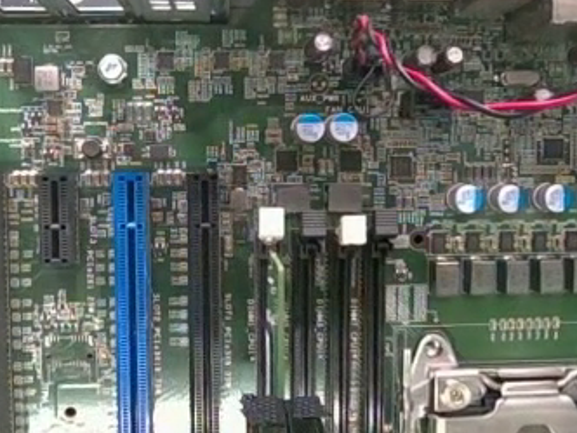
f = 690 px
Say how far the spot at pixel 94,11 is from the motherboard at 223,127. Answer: ~0.048m
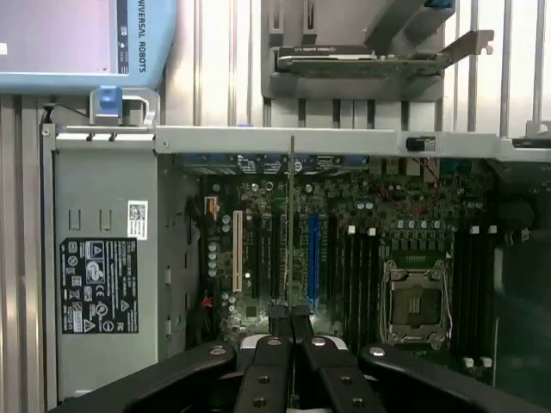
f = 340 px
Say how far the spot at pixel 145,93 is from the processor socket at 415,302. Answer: ~0.370m
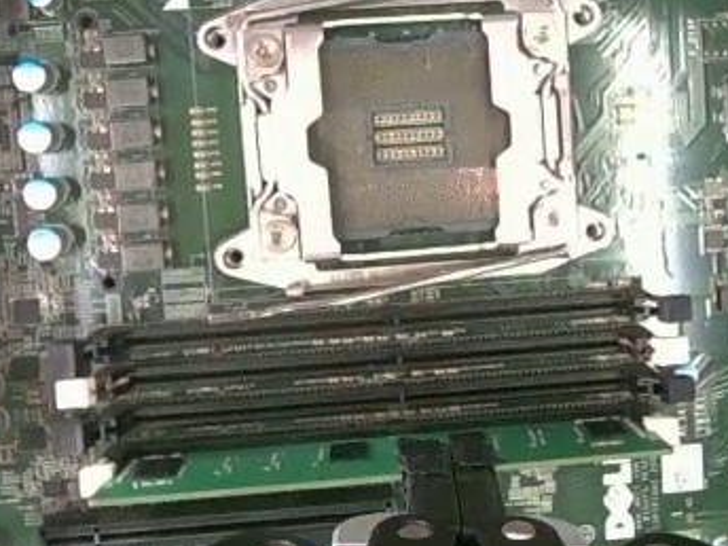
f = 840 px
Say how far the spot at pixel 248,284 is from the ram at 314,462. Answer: ~0.048m
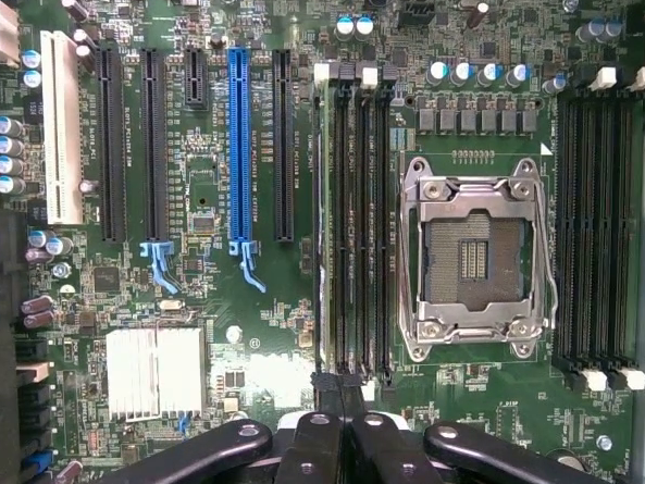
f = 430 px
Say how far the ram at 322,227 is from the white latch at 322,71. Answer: ~0.073m
